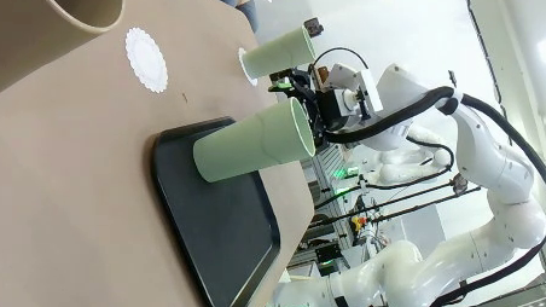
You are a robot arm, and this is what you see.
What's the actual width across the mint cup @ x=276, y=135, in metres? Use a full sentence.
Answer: The width of the mint cup @ x=276, y=135 is 0.069 m.
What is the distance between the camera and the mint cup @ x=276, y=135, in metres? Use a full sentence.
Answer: The mint cup @ x=276, y=135 lies at roughly 0.545 m from the camera.
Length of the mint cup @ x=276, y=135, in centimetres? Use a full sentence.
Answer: The length of the mint cup @ x=276, y=135 is about 16.6 cm.
